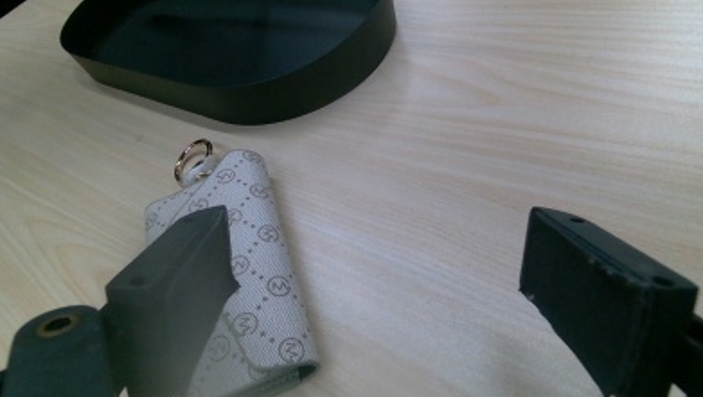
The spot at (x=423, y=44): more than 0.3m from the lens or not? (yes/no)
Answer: No.
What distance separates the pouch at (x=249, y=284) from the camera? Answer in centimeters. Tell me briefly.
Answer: The pouch at (x=249, y=284) appears at a camera distance of 14.1cm.
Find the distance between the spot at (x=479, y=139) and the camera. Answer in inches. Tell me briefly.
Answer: The distance between the lens and the spot at (x=479, y=139) is 7.3in.
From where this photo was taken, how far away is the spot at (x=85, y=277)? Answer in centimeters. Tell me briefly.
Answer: From the lens, the spot at (x=85, y=277) is about 19.7cm away.
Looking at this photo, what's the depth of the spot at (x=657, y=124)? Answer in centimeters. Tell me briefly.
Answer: Seen from the camera, the spot at (x=657, y=124) lies at a depth of 16.8cm.
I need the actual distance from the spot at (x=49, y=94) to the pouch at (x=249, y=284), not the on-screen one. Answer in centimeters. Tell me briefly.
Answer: The spot at (x=49, y=94) and the pouch at (x=249, y=284) are 30.8cm apart.
